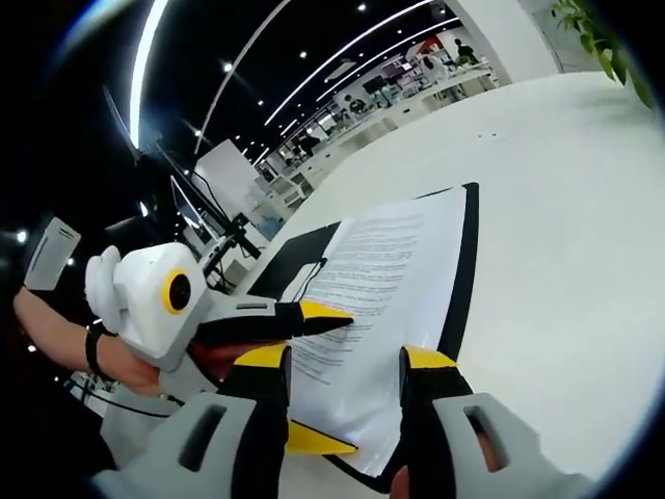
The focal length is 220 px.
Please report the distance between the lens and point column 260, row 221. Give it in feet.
About 13.6 ft.
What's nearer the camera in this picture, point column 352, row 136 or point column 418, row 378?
Point column 418, row 378.
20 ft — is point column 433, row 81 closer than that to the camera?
Yes.
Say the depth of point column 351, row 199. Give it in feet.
About 1.6 ft.
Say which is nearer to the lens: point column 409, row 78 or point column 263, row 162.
Point column 409, row 78.
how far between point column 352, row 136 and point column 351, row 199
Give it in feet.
About 7.9 ft.
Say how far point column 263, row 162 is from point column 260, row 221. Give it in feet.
About 6.5 ft.
